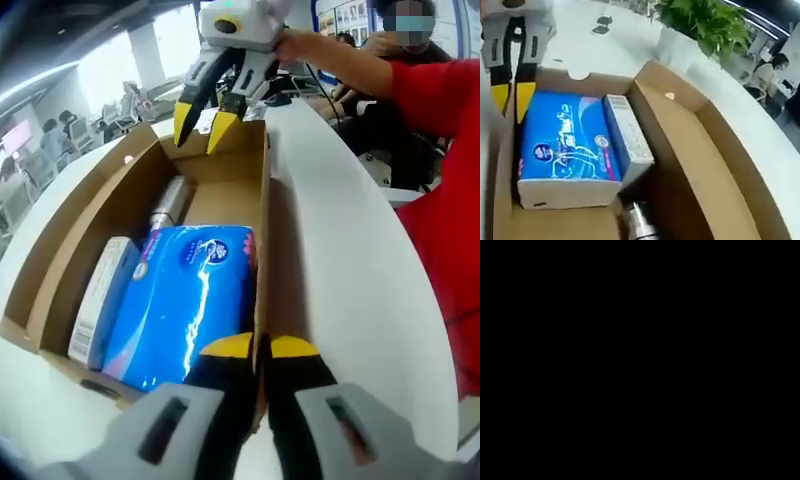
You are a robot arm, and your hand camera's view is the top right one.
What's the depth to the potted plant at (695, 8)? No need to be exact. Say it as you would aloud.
Fifty-seven centimetres

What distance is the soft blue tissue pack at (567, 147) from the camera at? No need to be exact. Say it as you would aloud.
Twenty centimetres

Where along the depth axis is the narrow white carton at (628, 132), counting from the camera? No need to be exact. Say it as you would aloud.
Twenty-four centimetres

